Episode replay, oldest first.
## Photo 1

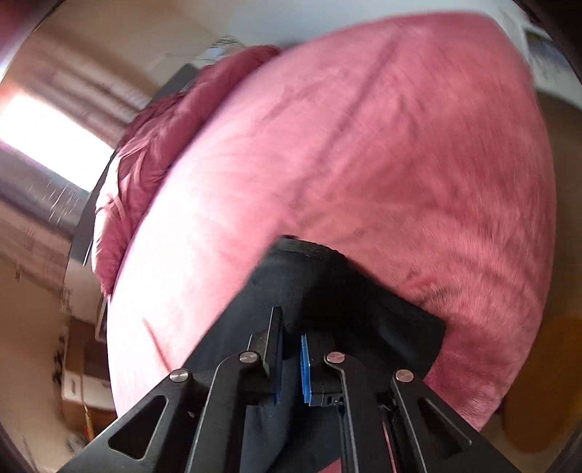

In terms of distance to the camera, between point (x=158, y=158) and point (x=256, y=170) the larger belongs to point (x=158, y=158).
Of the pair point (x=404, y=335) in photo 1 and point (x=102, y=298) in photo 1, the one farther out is point (x=102, y=298) in photo 1.
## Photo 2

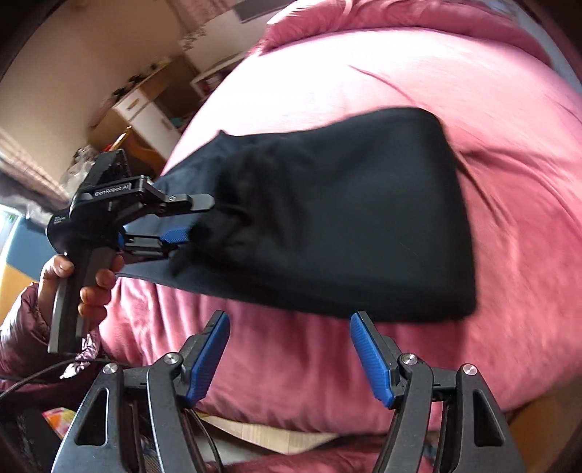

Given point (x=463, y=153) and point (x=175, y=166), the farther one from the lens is point (x=175, y=166).
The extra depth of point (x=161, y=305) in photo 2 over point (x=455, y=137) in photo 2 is 7.1cm.
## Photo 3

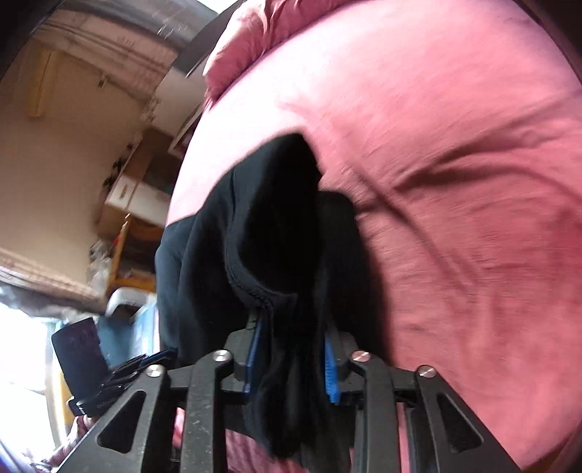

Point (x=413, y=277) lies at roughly 13.2cm from the camera.
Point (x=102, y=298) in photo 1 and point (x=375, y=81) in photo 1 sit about 204.6cm from each other.
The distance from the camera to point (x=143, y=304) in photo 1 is 42.4cm.
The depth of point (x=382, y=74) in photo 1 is 25.6cm.
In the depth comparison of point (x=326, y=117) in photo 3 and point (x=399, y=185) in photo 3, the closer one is point (x=399, y=185) in photo 3.
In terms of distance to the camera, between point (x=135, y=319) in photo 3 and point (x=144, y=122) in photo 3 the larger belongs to point (x=144, y=122) in photo 3.
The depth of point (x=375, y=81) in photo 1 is 25.7cm.
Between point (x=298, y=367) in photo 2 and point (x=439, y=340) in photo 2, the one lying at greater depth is point (x=298, y=367) in photo 2.
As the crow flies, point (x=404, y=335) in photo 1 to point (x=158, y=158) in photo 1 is 108.6cm.
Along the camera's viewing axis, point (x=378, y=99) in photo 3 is 19.6cm out.
